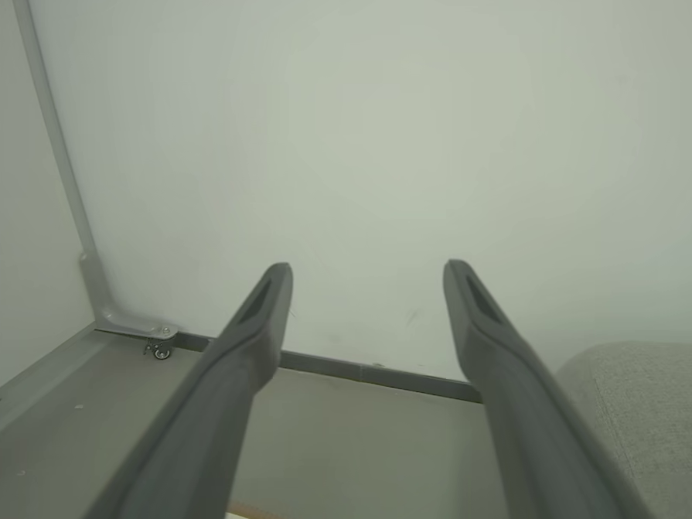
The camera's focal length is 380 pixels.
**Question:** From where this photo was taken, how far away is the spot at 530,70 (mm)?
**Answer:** Approximately 576 millimetres

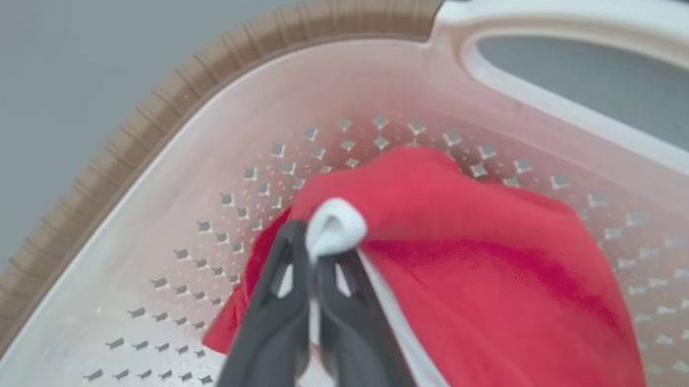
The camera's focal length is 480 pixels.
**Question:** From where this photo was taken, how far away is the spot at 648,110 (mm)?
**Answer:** Approximately 296 millimetres

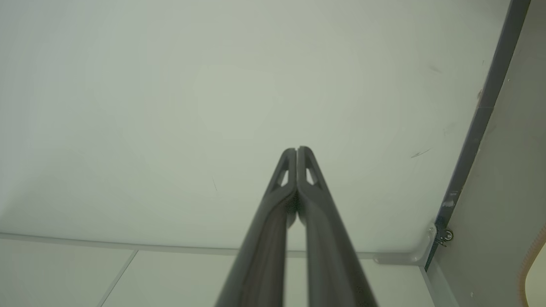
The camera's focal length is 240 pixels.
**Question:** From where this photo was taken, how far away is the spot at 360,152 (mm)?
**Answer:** Approximately 814 millimetres

